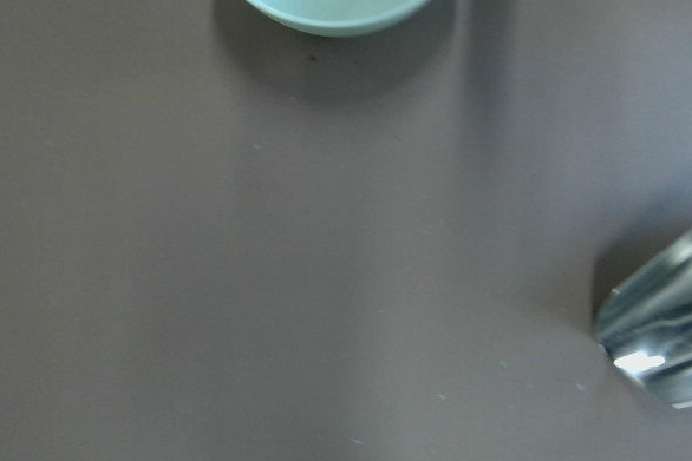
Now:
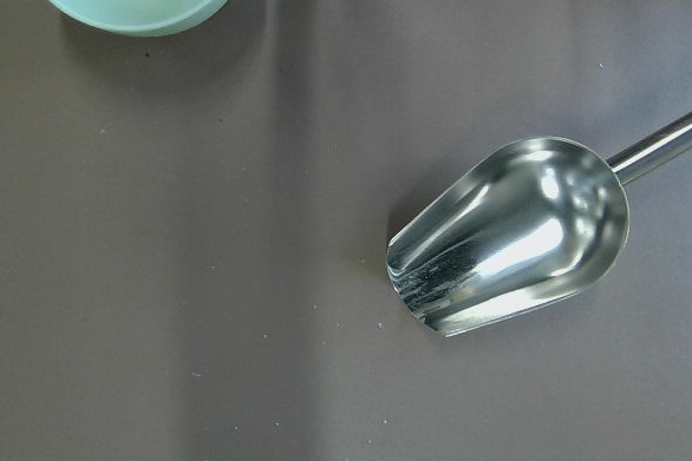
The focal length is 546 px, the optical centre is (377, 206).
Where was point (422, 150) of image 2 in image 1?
[636, 182]
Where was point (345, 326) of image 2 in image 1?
[540, 389]
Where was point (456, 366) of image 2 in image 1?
[671, 442]
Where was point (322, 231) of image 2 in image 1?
[516, 275]
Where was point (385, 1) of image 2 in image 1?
[596, 5]
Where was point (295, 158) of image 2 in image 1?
[485, 186]
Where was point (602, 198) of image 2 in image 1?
out of view
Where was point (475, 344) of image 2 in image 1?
out of view
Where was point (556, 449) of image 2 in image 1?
out of view
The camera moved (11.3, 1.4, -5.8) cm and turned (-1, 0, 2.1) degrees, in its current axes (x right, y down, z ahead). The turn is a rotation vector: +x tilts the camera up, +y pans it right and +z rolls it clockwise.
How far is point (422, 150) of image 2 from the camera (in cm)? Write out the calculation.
Same point in image 1: (636, 182)
Lens distortion: small
Corrected for the turn = (636, 182) rotated by (1, 0, -2.1) degrees = (635, 163)
Parallax in x = 635 - 422 = 213 px
Pixels from centre = 635 - 377 = 258 px
Depth = (focal length * move right - pixels from centre * move ahead) / parallax = (546 * 11.3 - 258 * (-5.8)) / 213 = (6169.8 - (-1496.4)) / 213 = 7666.2 / 213 = 36.0 cm
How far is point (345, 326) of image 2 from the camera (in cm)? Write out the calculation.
Same point in image 1: (540, 389)
Lens distortion: small
Corrected for the turn = (540, 389) rotated by (1, 0, -2.1) degrees = (545, 372)
Parallax in x = 545 - 345 = 200 px
Pixels from centre = 545 - 377 = 168 px
Depth = (focal length * move right - pixels from centre * move ahead) / parallax = (546 * 11.3 - 168 * (-5.8)) / 200 = (6169.8 - (-974.4)) / 200 = 7144.2 / 200 = 35.7 cm
